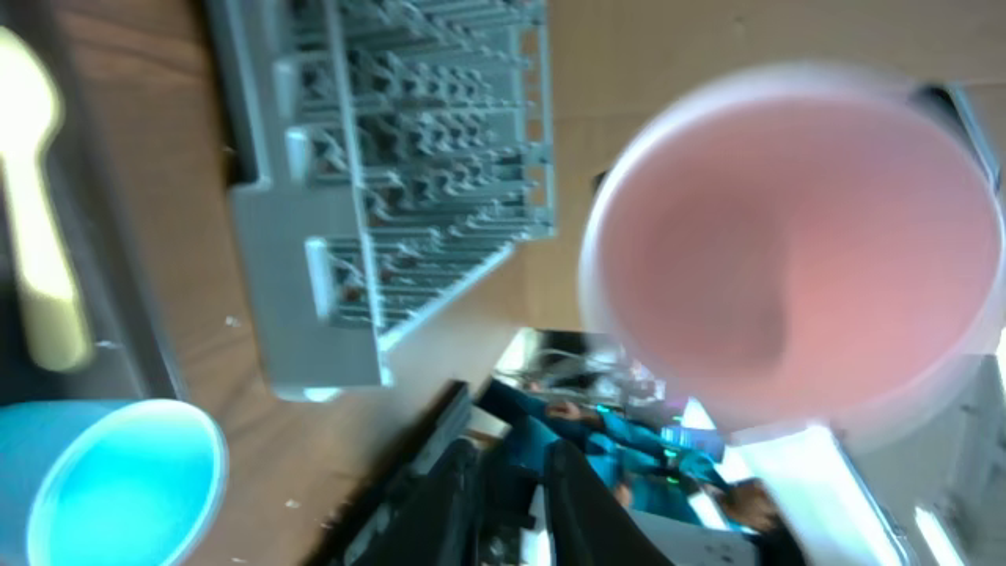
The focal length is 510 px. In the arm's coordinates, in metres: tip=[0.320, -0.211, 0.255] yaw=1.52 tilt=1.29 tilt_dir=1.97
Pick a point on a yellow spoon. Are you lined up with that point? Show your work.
Yellow spoon: pixel (60, 346)
Where the gripper would land, going straight down: left of the picture
Error right in the picture ≈ 0.078 m
Error up in the picture ≈ -0.004 m
Picture right, in the arm's axes = (cos(yaw), sin(yaw)) = (cos(1.52), sin(1.52)) = (0.051, 0.999)
Picture up, in the arm's axes = (-sin(yaw), cos(yaw)) = (-0.999, 0.051)
Move = error right × picture right + error up × picture up = 0.078 × (0.051, 0.999) + (-0.004) × (-0.999, 0.051) = (0.008, 0.078) m
Target = tip + move = (0.320, -0.211) + (0.008, 0.078) = (0.328, -0.133) m
Distance to move = √(0.008² + 0.078²) = 0.078 m
Lined up (within 0.02 m)? 0.078 ≥ 0.02, so no
